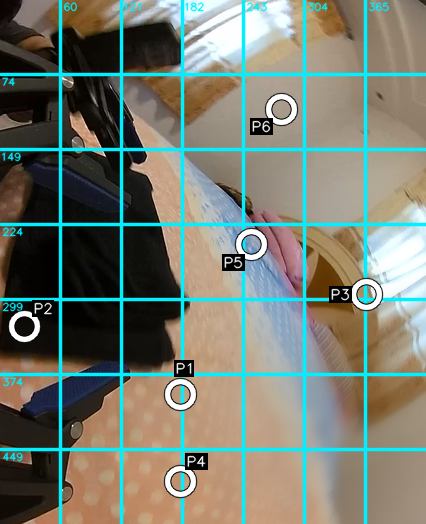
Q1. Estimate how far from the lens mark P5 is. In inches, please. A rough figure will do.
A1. 45 inches

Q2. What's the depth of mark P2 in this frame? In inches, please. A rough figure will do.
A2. 5 inches

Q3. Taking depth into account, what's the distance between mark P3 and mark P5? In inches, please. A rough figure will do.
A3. 43 inches

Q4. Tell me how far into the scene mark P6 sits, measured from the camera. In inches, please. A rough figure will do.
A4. 74 inches

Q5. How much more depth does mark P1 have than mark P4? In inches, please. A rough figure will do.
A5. 3 inches

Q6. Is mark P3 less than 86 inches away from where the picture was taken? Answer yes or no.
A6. yes

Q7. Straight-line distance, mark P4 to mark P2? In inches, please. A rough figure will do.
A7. 6 inches

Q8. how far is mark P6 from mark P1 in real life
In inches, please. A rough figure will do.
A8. 93 inches

